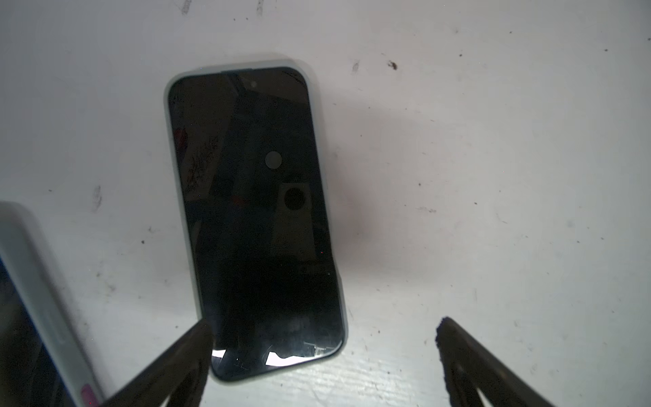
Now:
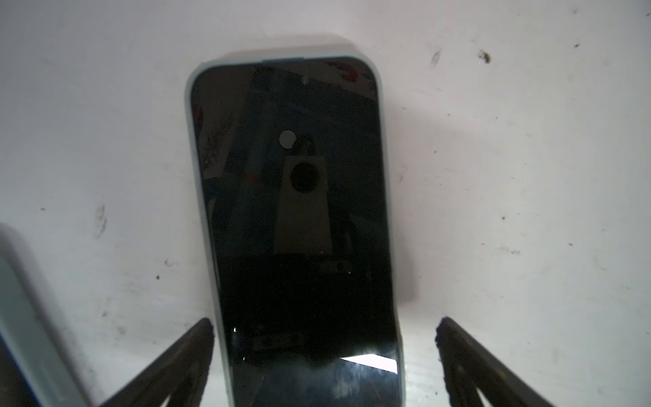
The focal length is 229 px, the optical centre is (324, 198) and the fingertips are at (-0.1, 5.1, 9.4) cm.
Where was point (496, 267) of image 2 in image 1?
[418, 223]
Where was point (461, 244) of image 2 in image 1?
[388, 206]
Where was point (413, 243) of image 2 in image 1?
[348, 206]
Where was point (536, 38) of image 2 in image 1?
[430, 50]
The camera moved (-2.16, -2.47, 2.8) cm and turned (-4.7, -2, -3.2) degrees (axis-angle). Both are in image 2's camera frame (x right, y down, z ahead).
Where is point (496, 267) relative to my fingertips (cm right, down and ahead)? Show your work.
Match in image 1: (418, 223)
Lens distortion: small
Corrected for the turn = (418, 223) rotated by (4.7, 2, 3.2) degrees = (426, 210)
Shift in x = 426 − 496 = -70 px
Pixels from centre = 426 − 324 = 102 px
Depth = (focal length × move right − pixels from centre × move ahead) ÷ shift = (229 × (-2.16) − 102 × 2.8) ÷ (-70) = (-494.64 − 285.6) ÷ (-70) = -780.24 ÷ (-70) = 11.1 cm
Right of the camera ≈ 8.4 cm
Down from the camera ≈ 3.1 cm
Offset = (right, down, depth) − fingertips = (8.4, 3.1, 11.1) − (-0.1, 5.1, 9.4) = (8.5, -2.0, 1.7) cm
Between the fingers? no
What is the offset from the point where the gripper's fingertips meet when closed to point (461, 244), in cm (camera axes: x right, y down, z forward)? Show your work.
Match in image 1: (388, 206)
Lens distortion: small
Corrected for the turn = (388, 206) rotated by (4.7, 2, 3.2) degrees = (397, 191)
Shift in x = 397 − 461 = -64 px
Pixels from centre = 397 − 324 = 73 px
Depth = (focal length × move right − pixels from centre × move ahead) ÷ shift = (229 × (-2.16) − 73 × 2.8) ÷ (-64) = (-494.64 − 204.4) ÷ (-64) = -699.04 ÷ (-64) = 10.9 cm
Right of the camera = (x − centre x) × depth ÷ focal length = (461 − 324) × 10.9 ÷ 229 = 6.5 cm
Down from the camera = (y − centre y) × depth ÷ focal length = (244 − 198) × 10.9 ÷ 229 = 2.2 cm
Offset = (right, down, depth) − fingertips = (6.5, 2.2, 10.9) − (-0.1, 5.1, 9.4) = (6.6, -2.9, 1.5) cm
Between the fingers? no
